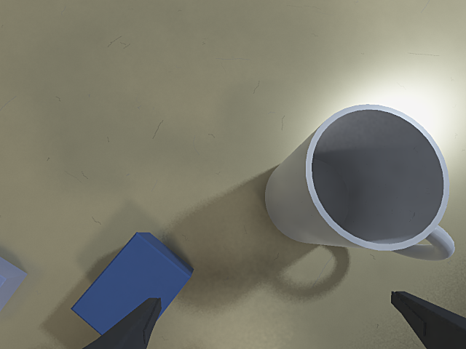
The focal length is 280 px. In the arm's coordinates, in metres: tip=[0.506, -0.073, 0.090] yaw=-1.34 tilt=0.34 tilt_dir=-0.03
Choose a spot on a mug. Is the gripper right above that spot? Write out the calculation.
Mug: pixel (365, 185)
Going straight down, the gripper lands at: (245, 269)
Offset right in the picture ≈ 0.089 m
Offset up in the picture ≈ 0.061 m
Picture right, in the arm's axes = (cos(yaw), sin(yaw)) = (cos(-1.34), sin(-1.34)) = (0.229, -0.973)
Picture up, in the arm's axes = (-sin(yaw), cos(yaw)) = (0.973, 0.229)
Move = offset right × picture right + offset up × picture up = 0.089 × (0.229, -0.973) + 0.061 × (0.973, 0.229) = (0.080, -0.073) m
New position = tip + move = (0.506, -0.073) + (0.080, -0.073) = (0.586, -0.146) m
Distance to move = √(0.080² + (-0.073)²) = 0.108 m
Lined up (within 0.02 m)? 0.108 ≥ 0.02, so no
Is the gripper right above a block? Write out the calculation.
Block: pixel (133, 282)
Going straight down, the gripper lands at: (245, 269)
Offset right in the picture ≈ -0.075 m
Offset up in the picture ≈ 0.000 m
Picture right, in the arm's axes = (cos(yaw), sin(yaw)) = (cos(-1.34), sin(-1.34)) = (0.229, -0.973)
Picture up, in the arm's axes = (-sin(yaw), cos(yaw)) = (0.973, 0.229)
Move = offset right × picture right + offset up × picture up = -0.075 × (0.229, -0.973) + 0.000 × (0.973, 0.229) = (-0.017, 0.073) m
New position = tip + move = (0.506, -0.073) + (-0.017, 0.073) = (0.489, 0.000) m
Distance to move = √((-0.017)² + 0.073²) = 0.075 m
Lined up (within 0.02 m)? 0.075 ≥ 0.02, so no
